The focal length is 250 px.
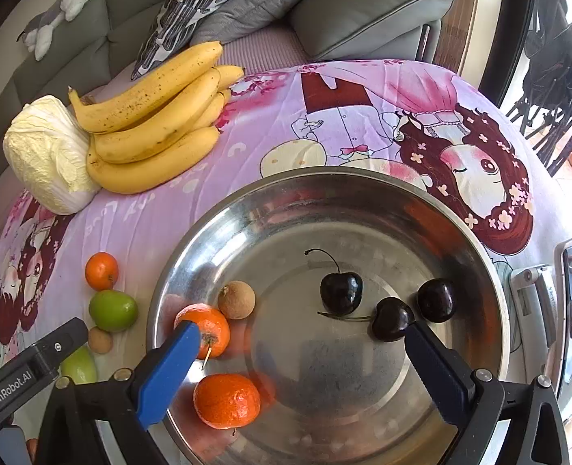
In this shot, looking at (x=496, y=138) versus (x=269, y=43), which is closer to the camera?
(x=496, y=138)

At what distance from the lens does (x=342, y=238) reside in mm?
179

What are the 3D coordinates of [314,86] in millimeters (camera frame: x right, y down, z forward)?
(34, -193, 287)

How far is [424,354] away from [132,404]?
10.5 centimetres

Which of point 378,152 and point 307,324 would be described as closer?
point 307,324

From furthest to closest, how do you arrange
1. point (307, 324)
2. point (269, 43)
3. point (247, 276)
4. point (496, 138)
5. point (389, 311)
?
point (269, 43) > point (496, 138) > point (247, 276) > point (307, 324) > point (389, 311)

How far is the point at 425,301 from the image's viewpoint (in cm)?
13.2

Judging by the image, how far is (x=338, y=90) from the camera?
0.901 ft

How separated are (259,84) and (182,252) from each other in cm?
27.5

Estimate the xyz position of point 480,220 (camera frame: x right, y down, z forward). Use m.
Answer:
(0.160, -0.013, 0.160)

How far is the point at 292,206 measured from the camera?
18.3 cm

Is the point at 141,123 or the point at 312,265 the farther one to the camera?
the point at 141,123

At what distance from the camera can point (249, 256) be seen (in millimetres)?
182

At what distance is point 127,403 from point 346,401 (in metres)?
0.128

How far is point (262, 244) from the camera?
18.5 centimetres

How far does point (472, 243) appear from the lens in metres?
0.127

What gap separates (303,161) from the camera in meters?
0.212

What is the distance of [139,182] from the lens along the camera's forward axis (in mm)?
232

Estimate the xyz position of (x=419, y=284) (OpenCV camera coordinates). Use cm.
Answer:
(9.2, 3.5, 15.3)

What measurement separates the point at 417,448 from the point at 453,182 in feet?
0.692

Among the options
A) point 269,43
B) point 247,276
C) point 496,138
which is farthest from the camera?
point 269,43

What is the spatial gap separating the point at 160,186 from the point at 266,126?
13.2cm

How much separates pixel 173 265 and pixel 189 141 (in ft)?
0.474
